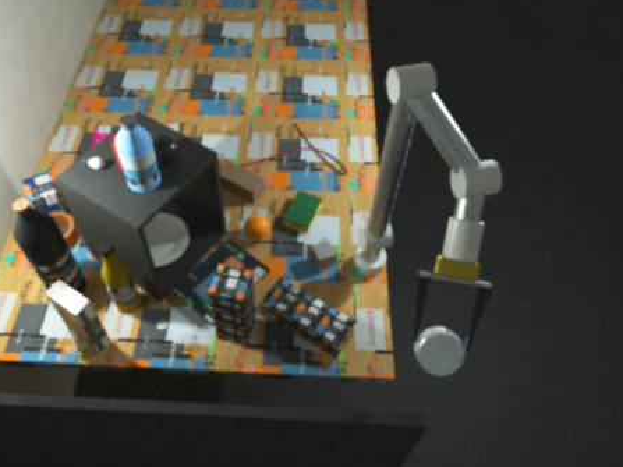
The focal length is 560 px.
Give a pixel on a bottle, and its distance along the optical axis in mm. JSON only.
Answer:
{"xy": [137, 155], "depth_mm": 1052}

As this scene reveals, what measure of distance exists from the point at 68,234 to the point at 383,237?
76.6 cm

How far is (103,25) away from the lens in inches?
77.06

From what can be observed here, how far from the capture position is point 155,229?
141.2 centimetres

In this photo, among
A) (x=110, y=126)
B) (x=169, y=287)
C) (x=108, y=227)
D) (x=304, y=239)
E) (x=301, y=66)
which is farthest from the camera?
(x=301, y=66)

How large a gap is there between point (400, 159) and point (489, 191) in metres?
0.185

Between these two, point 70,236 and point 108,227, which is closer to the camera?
point 108,227

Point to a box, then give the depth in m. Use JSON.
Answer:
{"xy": [233, 304], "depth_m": 1.109}

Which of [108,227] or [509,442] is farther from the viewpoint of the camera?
[509,442]

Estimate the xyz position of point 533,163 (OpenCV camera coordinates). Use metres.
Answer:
(1.008, -0.317, 2.636)

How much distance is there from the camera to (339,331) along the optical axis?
121.2 centimetres

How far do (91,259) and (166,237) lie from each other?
194mm

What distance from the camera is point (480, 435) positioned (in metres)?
1.873

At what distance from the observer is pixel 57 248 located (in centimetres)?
115.7

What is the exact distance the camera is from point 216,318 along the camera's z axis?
1.176 metres

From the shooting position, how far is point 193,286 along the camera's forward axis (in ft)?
4.331

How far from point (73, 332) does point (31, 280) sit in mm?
209

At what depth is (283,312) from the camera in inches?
48.59

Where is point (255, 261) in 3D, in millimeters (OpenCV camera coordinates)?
(-137, 69, 1372)
